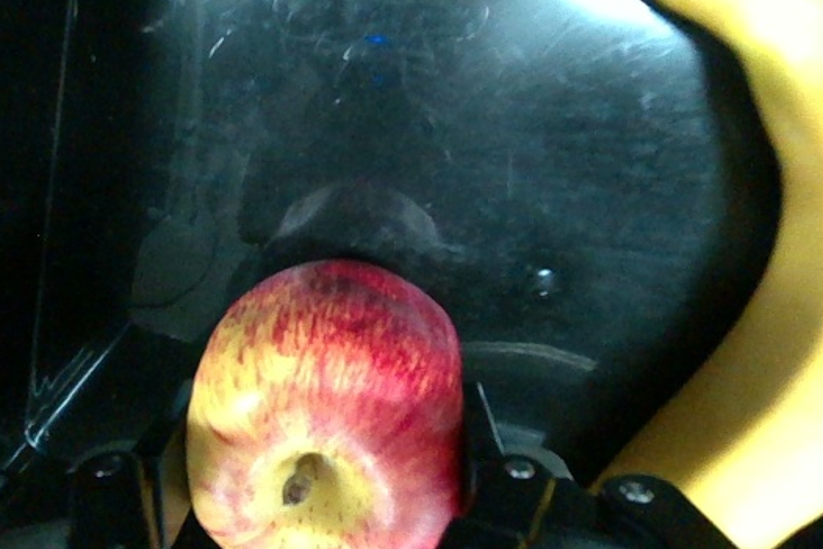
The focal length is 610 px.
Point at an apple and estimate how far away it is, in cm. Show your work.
Pixel: (323, 427)
Endpoints: (188, 414), (460, 414)
Apparent span = 460 − 188 = 272 px
Actual span ≈ 6.0 cm
Depth = focal length × actual span ÷ apparent span = 610 × 6.0 ÷ 272 = 13.5 cm
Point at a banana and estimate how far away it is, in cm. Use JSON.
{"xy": [758, 440], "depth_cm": 15.4}
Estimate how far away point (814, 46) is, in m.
0.13
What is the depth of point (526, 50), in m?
0.16
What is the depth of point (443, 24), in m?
0.16
